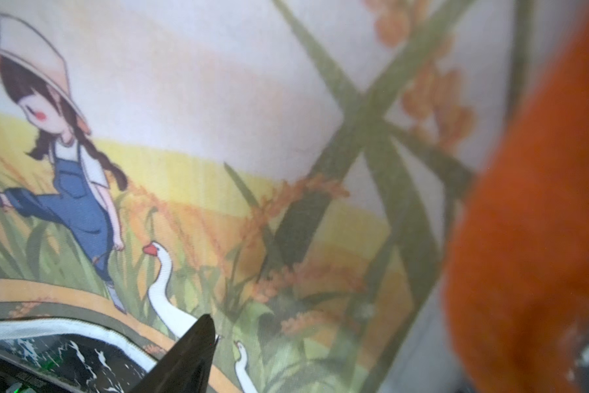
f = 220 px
1. Say how far the tool tip is from the cloth at <71, 208>. Measure in cm. No need to be exact. Return JSON.
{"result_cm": 11}
